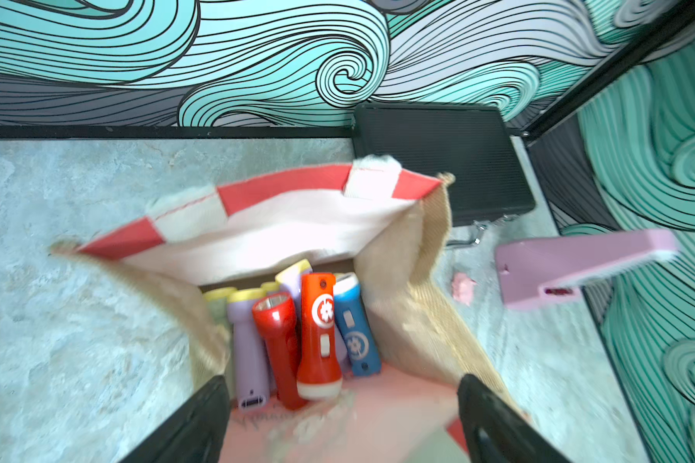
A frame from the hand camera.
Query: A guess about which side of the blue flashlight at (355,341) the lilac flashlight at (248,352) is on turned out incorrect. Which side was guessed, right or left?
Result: right
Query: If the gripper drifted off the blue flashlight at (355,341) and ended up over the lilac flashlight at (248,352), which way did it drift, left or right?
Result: left
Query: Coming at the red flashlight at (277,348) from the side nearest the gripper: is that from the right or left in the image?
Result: right
